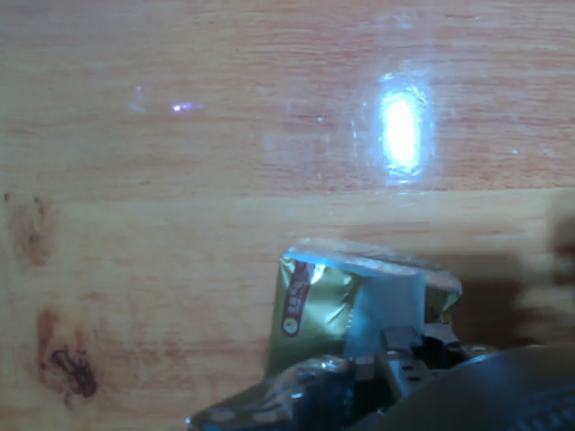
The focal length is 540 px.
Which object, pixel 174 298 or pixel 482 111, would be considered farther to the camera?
pixel 174 298

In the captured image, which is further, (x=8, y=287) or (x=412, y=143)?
(x=8, y=287)

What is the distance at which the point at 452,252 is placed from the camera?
0.961ft

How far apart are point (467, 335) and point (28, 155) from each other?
27.3 centimetres

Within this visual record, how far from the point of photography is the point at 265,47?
0.30 meters

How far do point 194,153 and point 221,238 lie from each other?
0.167 ft

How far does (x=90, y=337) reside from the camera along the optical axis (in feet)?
1.08

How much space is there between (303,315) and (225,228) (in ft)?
0.29

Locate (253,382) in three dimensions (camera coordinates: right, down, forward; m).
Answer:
(-0.020, 0.097, 0.315)

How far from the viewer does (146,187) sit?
12.60 inches

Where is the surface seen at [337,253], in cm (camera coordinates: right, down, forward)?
(2.6, 1.9, 27.7)

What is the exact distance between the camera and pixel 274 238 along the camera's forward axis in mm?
309

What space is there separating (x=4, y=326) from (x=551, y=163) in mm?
330

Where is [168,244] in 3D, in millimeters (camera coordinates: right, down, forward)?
(-69, 17, 320)

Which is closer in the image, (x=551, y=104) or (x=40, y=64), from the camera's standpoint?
(x=551, y=104)

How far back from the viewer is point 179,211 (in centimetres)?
31.8

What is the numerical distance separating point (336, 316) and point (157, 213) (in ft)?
0.43

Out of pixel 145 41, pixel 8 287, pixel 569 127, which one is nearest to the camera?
pixel 569 127

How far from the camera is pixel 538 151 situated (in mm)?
283

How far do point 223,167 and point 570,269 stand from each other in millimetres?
199

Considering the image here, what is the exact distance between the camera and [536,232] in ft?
0.94

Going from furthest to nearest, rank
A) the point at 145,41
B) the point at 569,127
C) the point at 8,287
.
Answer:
the point at 8,287
the point at 145,41
the point at 569,127

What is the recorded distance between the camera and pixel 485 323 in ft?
0.96
